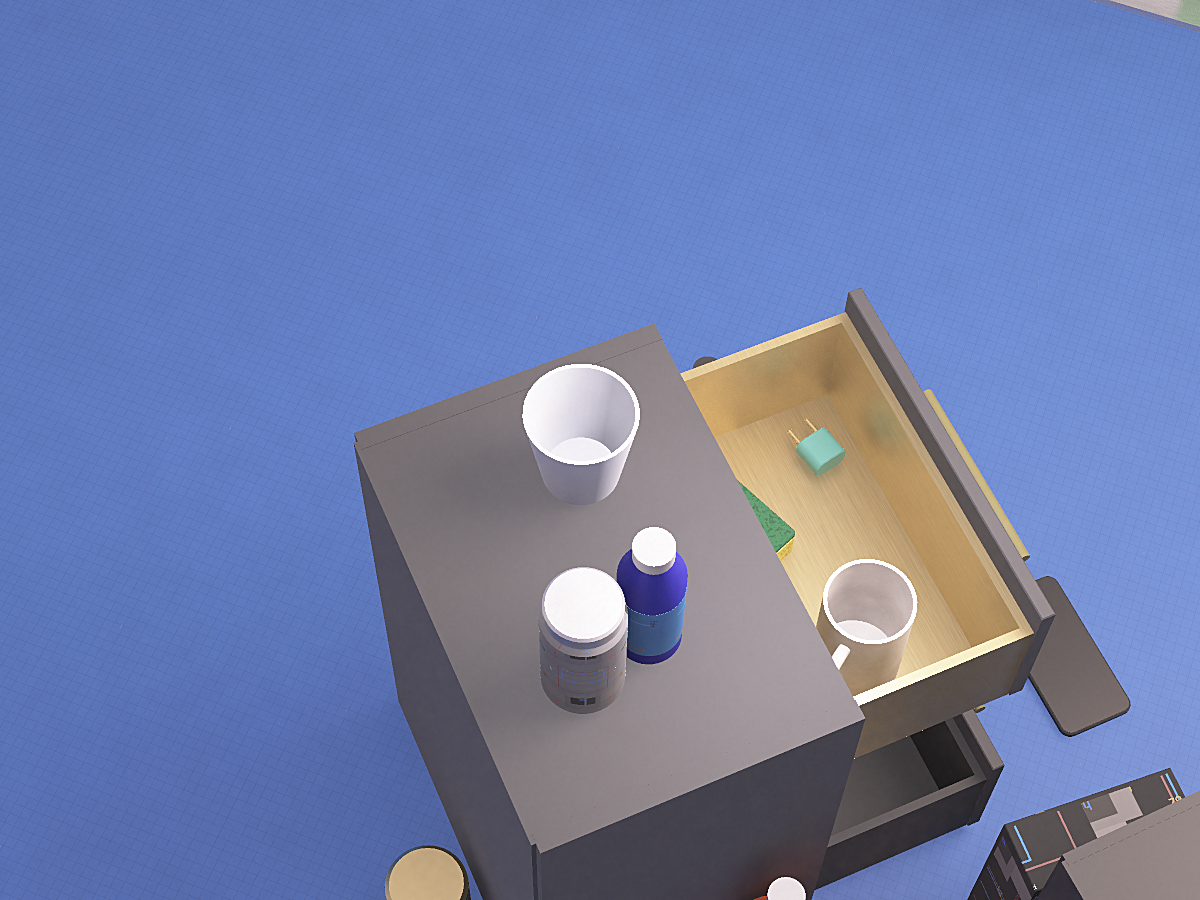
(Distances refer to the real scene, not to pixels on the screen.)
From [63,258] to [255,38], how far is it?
0.360 m

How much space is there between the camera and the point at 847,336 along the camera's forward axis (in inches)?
71.55

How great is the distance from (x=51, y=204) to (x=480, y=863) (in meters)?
0.945

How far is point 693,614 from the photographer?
5.368ft

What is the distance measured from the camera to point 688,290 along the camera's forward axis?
2.386 meters

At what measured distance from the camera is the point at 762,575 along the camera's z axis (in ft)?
5.422

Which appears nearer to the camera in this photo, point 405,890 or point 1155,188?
point 405,890

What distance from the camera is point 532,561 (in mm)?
1656

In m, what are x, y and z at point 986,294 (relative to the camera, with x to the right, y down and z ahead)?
(0.419, -0.168, 2.388)

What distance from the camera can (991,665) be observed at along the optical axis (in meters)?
1.704

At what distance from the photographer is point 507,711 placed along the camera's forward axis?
1.596 meters

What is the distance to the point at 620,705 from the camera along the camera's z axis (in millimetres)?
1600

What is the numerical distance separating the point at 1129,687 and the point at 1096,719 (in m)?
0.054

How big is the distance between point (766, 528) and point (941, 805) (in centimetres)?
34.7

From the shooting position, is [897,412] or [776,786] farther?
[897,412]

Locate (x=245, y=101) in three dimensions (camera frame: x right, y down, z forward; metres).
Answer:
(-0.403, -0.396, 2.507)

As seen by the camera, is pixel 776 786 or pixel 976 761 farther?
pixel 976 761
